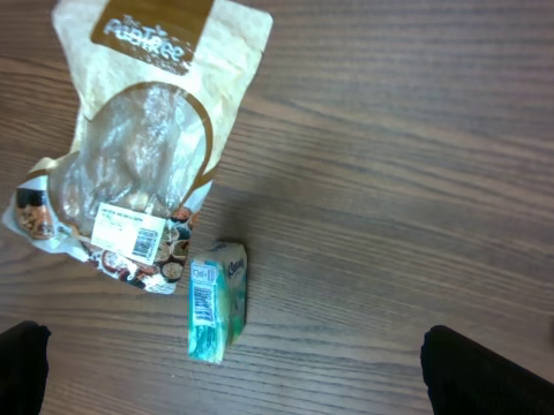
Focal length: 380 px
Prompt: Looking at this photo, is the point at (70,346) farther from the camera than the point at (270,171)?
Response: yes

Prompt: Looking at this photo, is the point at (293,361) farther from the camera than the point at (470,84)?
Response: yes

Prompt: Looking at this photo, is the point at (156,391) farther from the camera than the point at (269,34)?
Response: yes

